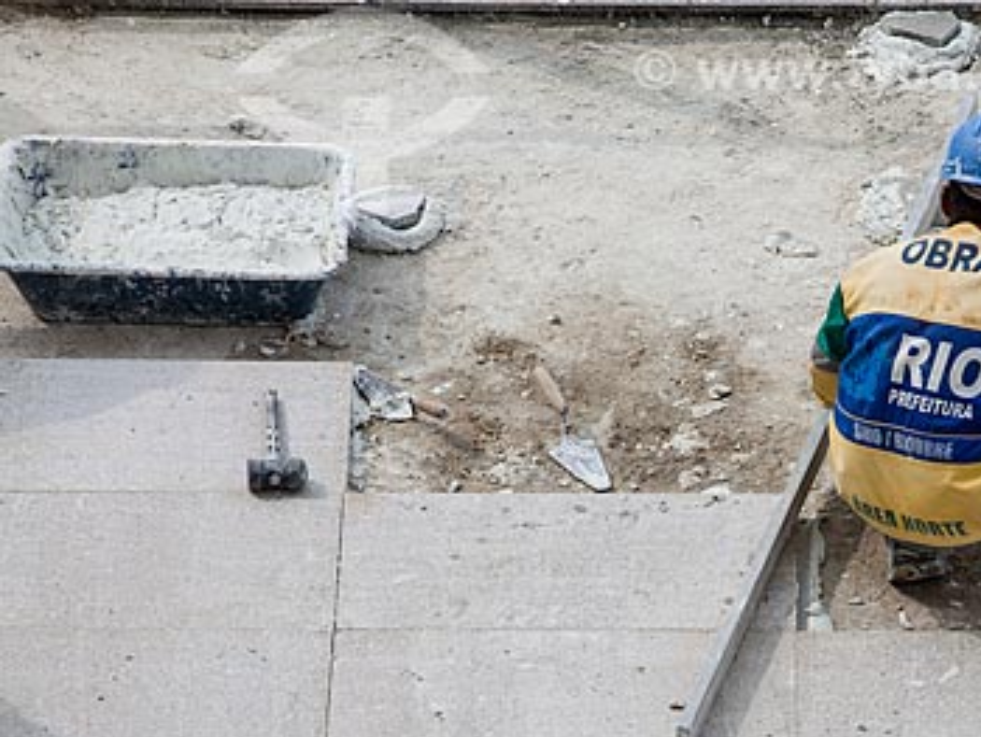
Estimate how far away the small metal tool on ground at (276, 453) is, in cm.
1377.9
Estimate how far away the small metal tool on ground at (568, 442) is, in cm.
1451.9
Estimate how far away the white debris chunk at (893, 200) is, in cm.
1652.2
